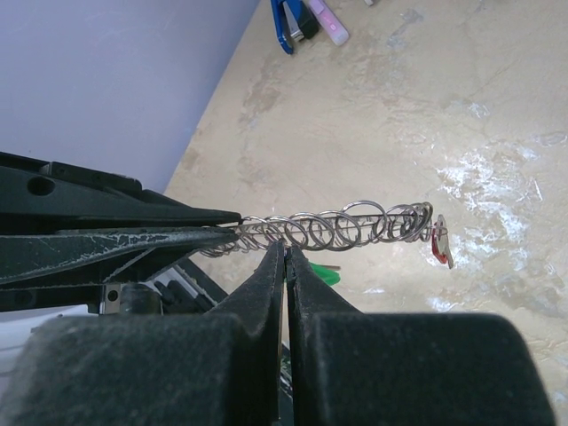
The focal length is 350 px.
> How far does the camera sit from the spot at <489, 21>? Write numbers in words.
three hundred ninety-four millimetres
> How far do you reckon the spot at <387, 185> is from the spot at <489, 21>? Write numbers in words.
two hundred nineteen millimetres
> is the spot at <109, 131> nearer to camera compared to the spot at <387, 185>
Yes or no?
no
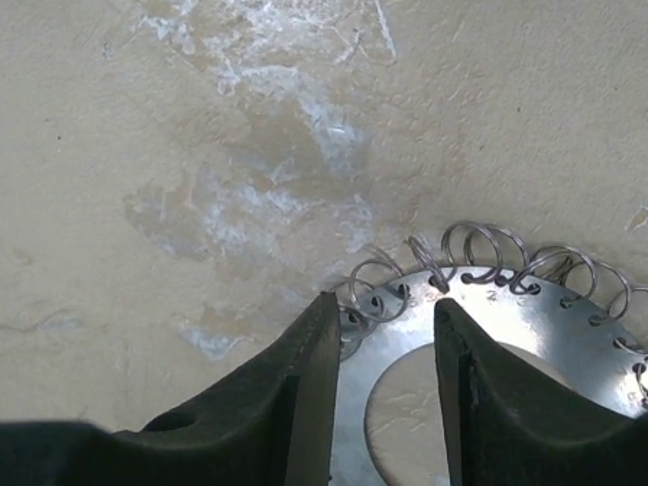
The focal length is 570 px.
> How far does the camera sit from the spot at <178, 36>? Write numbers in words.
two hundred one millimetres
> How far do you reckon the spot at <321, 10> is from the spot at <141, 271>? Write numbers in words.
one hundred twenty-five millimetres
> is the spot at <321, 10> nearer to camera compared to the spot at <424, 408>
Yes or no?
yes
